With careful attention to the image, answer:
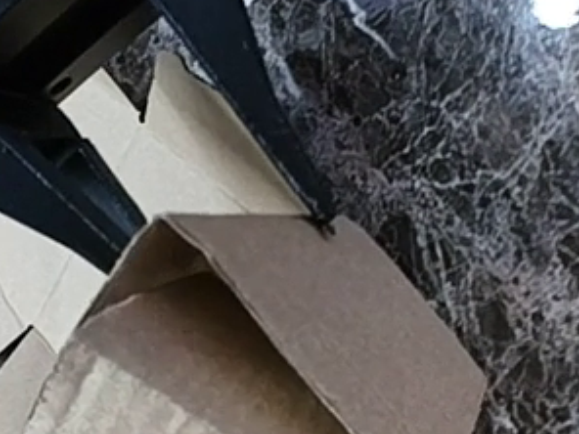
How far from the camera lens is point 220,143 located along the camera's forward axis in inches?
9.22

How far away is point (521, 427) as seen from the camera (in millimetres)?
172

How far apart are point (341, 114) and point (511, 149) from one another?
2.26 inches

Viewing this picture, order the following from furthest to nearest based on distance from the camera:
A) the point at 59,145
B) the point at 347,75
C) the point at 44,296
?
the point at 44,296
the point at 347,75
the point at 59,145

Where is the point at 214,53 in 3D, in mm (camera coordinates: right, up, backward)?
(-15, 32, -130)

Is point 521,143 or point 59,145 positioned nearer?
point 59,145

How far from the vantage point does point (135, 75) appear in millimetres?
263

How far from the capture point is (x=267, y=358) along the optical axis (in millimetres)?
101

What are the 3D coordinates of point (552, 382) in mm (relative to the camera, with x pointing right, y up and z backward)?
(72, -45, -170)

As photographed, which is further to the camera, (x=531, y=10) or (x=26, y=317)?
(x=26, y=317)

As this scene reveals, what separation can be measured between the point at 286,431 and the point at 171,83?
0.18 m

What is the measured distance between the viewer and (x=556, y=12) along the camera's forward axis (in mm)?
184

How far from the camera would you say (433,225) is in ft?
0.64

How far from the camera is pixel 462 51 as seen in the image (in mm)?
198

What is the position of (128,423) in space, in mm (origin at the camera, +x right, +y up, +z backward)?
(-22, -28, -87)

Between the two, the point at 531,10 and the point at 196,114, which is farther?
the point at 196,114

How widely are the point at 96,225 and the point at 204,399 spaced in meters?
0.06

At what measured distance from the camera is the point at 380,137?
0.21 metres

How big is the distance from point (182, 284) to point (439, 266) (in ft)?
0.34

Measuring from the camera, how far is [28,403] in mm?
266

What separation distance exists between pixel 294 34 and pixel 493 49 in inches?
2.82

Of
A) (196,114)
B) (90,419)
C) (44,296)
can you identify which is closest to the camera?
(90,419)

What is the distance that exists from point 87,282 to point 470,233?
151mm
